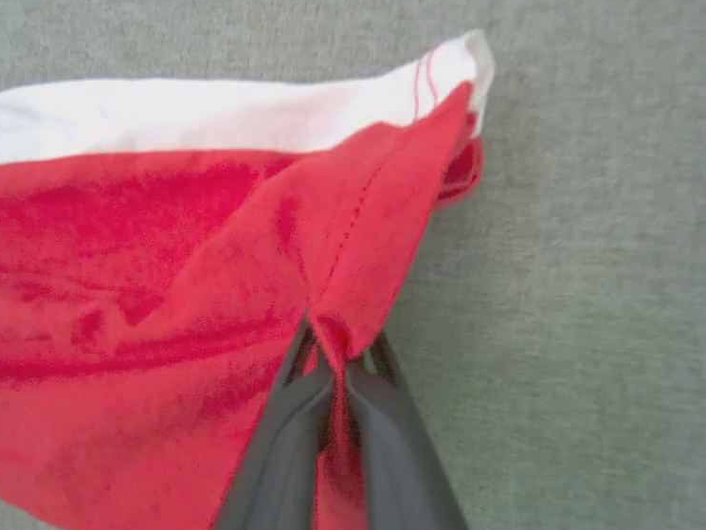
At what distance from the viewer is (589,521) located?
11.7cm

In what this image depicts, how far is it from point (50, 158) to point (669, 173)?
181 millimetres

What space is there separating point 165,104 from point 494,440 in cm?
13.9

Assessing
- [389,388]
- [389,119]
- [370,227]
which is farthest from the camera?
[389,119]

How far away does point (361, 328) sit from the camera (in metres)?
0.097

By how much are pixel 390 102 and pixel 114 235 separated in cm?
9.6

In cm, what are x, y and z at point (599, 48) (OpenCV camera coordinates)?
(6.6, -5.8, 12.4)

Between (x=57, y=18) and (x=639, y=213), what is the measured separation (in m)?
0.210

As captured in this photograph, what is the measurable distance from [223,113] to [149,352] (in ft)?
0.250

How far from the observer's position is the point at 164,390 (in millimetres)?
134

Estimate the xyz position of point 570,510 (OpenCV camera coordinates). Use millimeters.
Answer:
(54, 62, 118)

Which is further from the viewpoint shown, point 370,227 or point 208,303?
point 208,303

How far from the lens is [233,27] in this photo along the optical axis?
15.1 centimetres

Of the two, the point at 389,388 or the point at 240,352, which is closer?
the point at 389,388

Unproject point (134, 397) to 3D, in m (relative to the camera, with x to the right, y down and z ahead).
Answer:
(-0.065, 0.039, 0.136)

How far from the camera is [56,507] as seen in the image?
149 millimetres

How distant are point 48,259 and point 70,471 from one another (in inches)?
2.72

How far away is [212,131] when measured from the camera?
0.456 ft

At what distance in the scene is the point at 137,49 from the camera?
0.159m

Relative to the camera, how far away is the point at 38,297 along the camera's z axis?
0.150 meters

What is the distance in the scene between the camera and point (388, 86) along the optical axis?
0.128m

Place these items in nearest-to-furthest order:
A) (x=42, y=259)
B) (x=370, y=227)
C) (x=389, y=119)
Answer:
(x=370, y=227) < (x=389, y=119) < (x=42, y=259)
